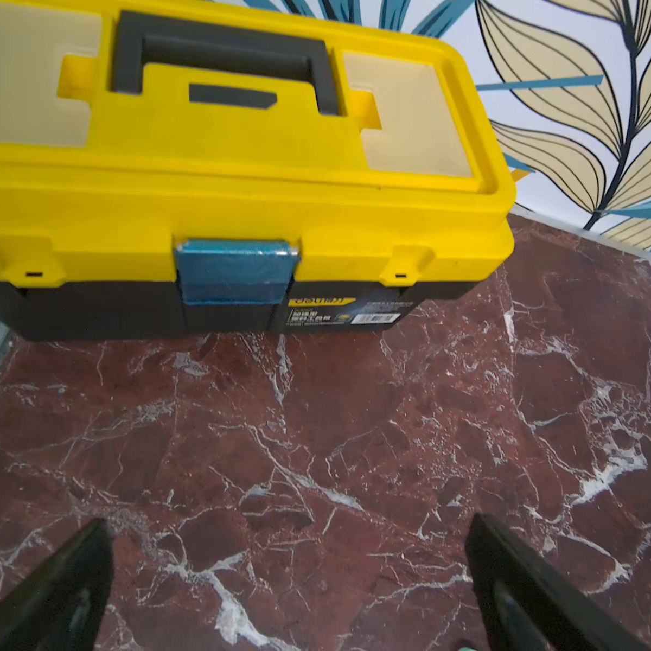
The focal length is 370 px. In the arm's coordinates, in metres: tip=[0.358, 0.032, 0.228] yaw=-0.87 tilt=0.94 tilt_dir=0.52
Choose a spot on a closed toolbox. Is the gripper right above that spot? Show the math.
Closed toolbox: pixel (165, 185)
Spot straight below the gripper: (224, 518)
Error right in the picture: about -0.052 m
Error up in the picture: about 0.133 m
Picture right, in the arm's axes = (cos(yaw), sin(yaw)) = (cos(-0.87), sin(-0.87)) = (0.645, -0.764)
Picture up, in the arm's axes = (-sin(yaw), cos(yaw)) = (0.764, 0.645)
Move = error right * picture right + error up * picture up = -0.052 * (0.645, -0.764) + 0.133 * (0.764, 0.645) = (0.068, 0.126) m
New position = tip + move = (0.358, 0.032) + (0.068, 0.126) = (0.426, 0.158) m
Distance to move = sqrt(0.068^2 + 0.126^2) = 0.143 m
Lined up (within 0.02 m)? 0.143 >= 0.02, so no
